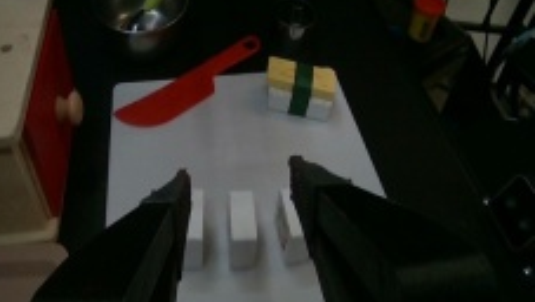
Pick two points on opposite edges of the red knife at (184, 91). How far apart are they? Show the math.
Actual size ≈ 18.2 cm
Edges: (128, 123), (258, 50)
Size in the image = √((258 - 128)² + (123 - 50)²) = 149 px
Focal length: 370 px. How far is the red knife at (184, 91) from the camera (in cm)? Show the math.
Depth = focal length × actual size / size in the image = 370 × 18.2 / 149 = 45.2 cm
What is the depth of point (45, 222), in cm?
31.8
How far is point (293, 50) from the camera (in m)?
0.49
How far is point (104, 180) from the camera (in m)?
0.36
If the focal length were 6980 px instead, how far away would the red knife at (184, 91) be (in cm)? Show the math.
Depth = focal length × actual size / size in the image = 6980 × 18.2 / 149 = 852.6 cm
